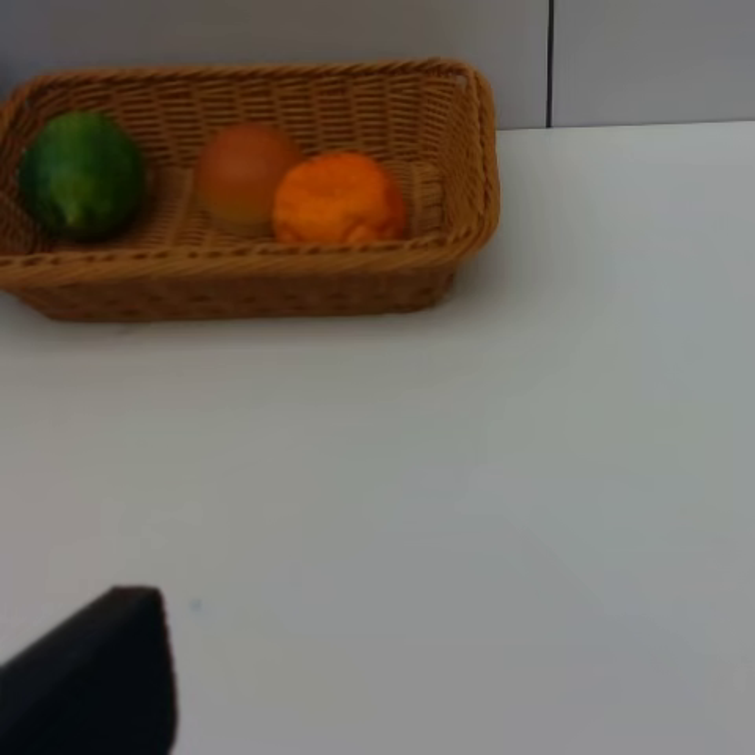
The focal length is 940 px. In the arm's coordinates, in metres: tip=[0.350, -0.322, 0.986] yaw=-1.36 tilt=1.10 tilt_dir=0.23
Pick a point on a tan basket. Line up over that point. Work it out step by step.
Tan basket: pixel (238, 290)
Where the gripper would land: below the image
Error right in the image ≈ -0.152 m
Error up in the image ≈ 0.314 m
Image right, in the arm's axes = (cos(yaw), sin(yaw)) = (cos(-1.36), sin(-1.36)) = (0.209, -0.978)
Image up, in the arm's axes = (-sin(yaw), cos(yaw)) = (0.978, 0.209)
Move = error right × image right + error up × image up = -0.152 × (0.209, -0.978) + 0.314 × (0.978, 0.209) = (0.275, 0.214) m
Goal = tip + move = (0.350, -0.322) + (0.275, 0.214) = (0.625, -0.108) m
Length of the move = √(0.275² + 0.214²) = 0.348 m
Lined up before the move (within 0.02 m)? 0.348 ≥ 0.02, so no
